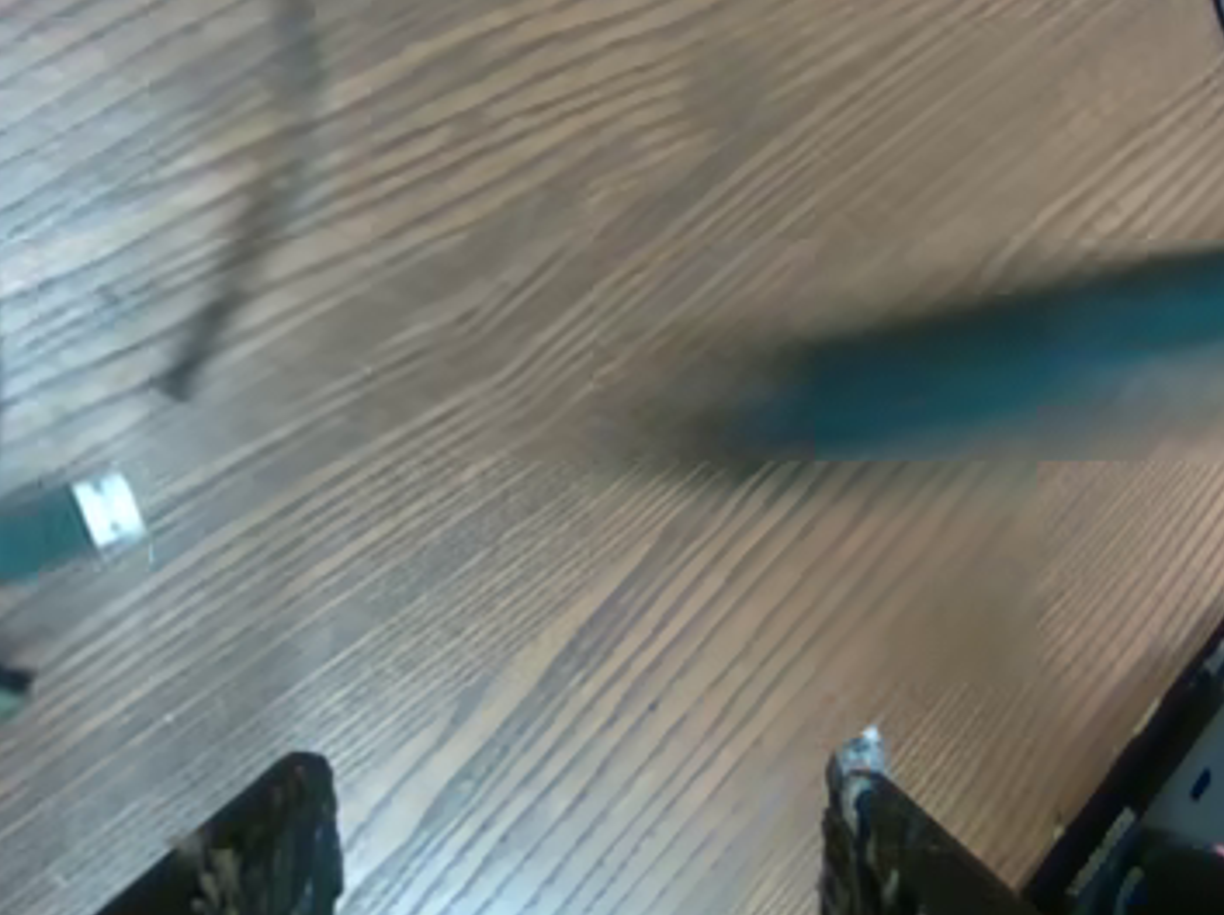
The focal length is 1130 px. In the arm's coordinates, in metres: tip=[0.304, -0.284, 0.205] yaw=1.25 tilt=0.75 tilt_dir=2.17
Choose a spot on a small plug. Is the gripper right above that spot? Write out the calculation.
Small plug: pixel (81, 521)
Where the gripper would land: (163, 638)
Gap right in the image ≈ -0.020 m
Gap up in the image ≈ 0.029 m
Image right, in the arm's axes = (cos(yaw), sin(yaw)) = (cos(1.25), sin(1.25)) = (0.315, 0.949)
Image up, in the arm's axes = (-sin(yaw), cos(yaw)) = (-0.949, 0.315)
Move = gap right × image right + gap up × image up = -0.020 × (0.315, 0.949) + 0.029 × (-0.949, 0.315) = (-0.034, -0.010) m
Goal = tip + move = (0.304, -0.284) + (-0.034, -0.010) = (0.270, -0.294) m
Length of the move = √((-0.034)² + (-0.010)²) = 0.035 m
Lined up (within 0.02 m)? 0.035 ≥ 0.02, so no
